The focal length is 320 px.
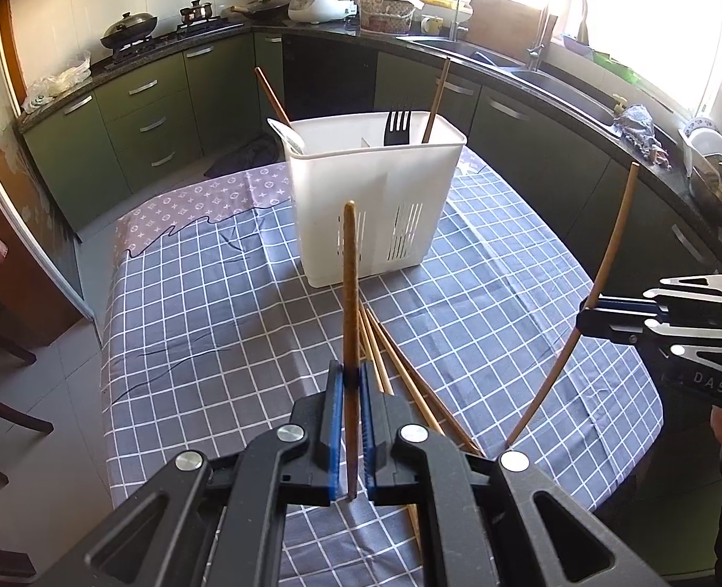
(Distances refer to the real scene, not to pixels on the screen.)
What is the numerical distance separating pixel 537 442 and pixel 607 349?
16.8cm

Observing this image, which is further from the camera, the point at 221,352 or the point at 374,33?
the point at 374,33

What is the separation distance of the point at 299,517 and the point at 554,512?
218 mm

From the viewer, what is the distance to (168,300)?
0.31m

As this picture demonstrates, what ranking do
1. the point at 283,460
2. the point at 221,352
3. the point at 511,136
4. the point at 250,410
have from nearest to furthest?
the point at 283,460 → the point at 250,410 → the point at 221,352 → the point at 511,136

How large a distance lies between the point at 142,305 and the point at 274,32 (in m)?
1.49

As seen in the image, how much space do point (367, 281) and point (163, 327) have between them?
0.731 ft

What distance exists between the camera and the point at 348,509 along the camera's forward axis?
212 millimetres

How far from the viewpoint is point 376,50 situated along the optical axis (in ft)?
2.86

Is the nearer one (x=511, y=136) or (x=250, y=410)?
(x=250, y=410)

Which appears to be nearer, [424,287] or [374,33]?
[424,287]

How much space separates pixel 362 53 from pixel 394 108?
0.25 metres

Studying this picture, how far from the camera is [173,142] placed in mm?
1370

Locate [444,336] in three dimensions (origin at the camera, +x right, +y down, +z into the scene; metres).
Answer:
(0.083, 0.042, 0.309)

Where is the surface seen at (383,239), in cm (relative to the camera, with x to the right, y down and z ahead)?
(2.1, -5.0, 30.0)

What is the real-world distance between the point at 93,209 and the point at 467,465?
6.265ft

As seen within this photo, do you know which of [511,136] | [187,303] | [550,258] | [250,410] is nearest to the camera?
[250,410]

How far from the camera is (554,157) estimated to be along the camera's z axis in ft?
2.26

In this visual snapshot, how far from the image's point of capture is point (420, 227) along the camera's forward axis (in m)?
0.30

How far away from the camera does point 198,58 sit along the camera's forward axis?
1.12 metres

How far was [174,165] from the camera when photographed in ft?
4.84

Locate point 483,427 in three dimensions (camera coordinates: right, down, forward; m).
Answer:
(0.110, 0.119, 0.257)

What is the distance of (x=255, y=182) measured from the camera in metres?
0.43
